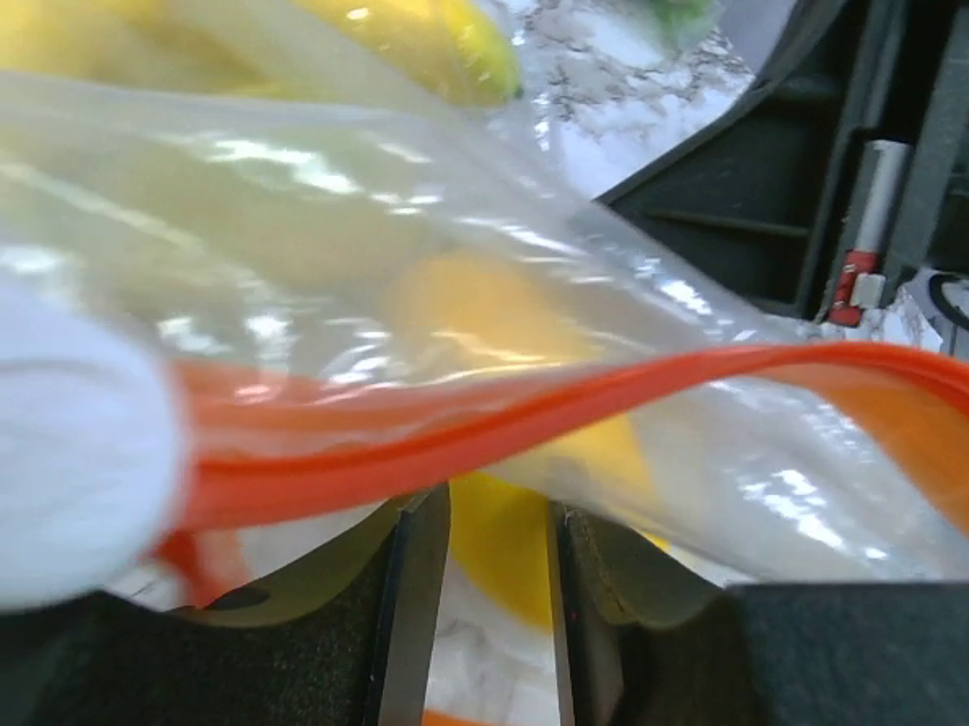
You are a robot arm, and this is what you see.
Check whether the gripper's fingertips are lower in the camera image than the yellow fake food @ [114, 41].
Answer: Yes.
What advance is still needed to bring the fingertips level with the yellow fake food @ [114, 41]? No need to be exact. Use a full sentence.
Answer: The approach depth from the fingertips to the yellow fake food @ [114, 41] is about 5 inches.
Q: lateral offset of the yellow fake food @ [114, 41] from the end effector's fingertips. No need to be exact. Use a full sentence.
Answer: The off-center distance of the yellow fake food @ [114, 41] from the gripper centerline is 4 inches to the left.
